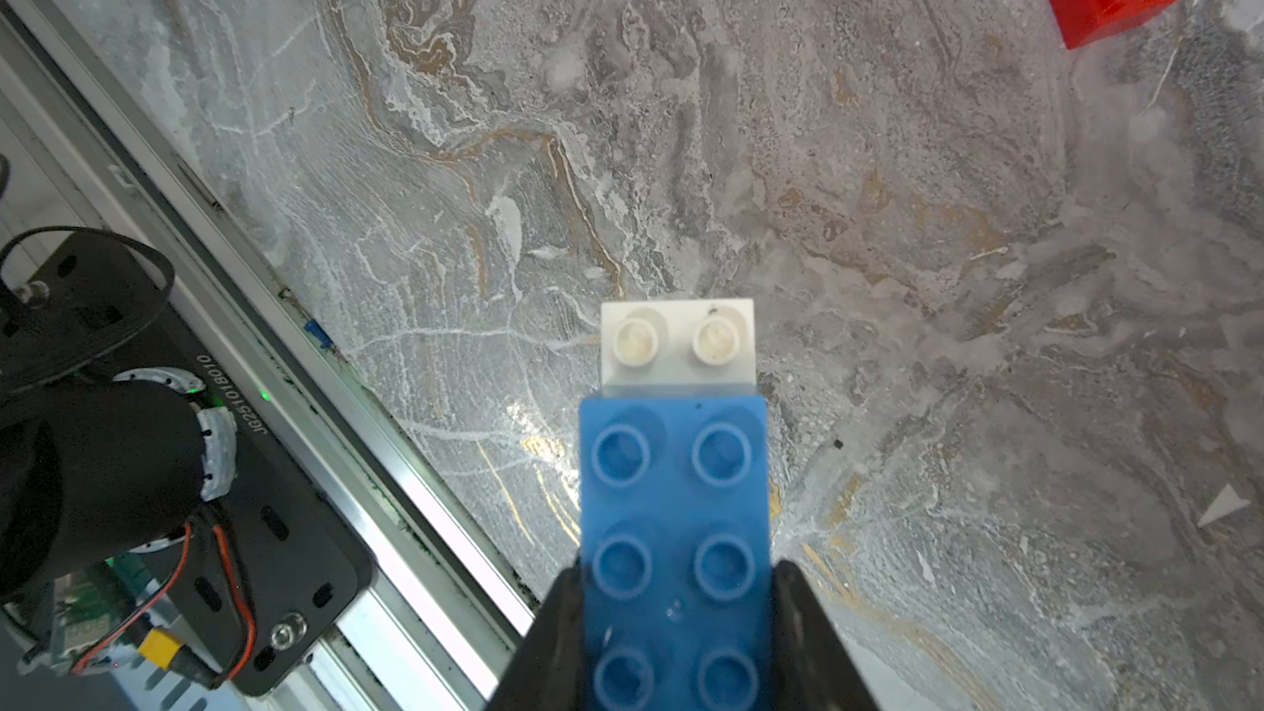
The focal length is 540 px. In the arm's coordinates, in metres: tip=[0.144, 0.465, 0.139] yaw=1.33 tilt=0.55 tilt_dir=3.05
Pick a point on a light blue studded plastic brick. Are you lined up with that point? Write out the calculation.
Light blue studded plastic brick: pixel (677, 546)
Spot straight below the gripper: (686, 598)
Gap right in the picture ~ 0.000 m
Gap up in the picture ~ 0.012 m
Picture right, in the arm's axes = (cos(yaw), sin(yaw)) = (cos(1.33), sin(1.33)) = (0.238, 0.971)
Picture up, in the arm's axes = (-sin(yaw), cos(yaw)) = (-0.971, 0.238)
Move = gap right * picture right + gap up * picture up = 0.000 * (0.238, 0.971) + 0.012 * (-0.971, 0.238) = (-0.012, 0.003) m
Goal = tip + move = (0.144, 0.465) + (-0.012, 0.003) = (0.132, 0.468) m
Distance to move = sqrt((-0.012)**2 + 0.003**2) = 0.012 m
Lined up (within 0.02 m)? 0.012 < 0.02, so yes
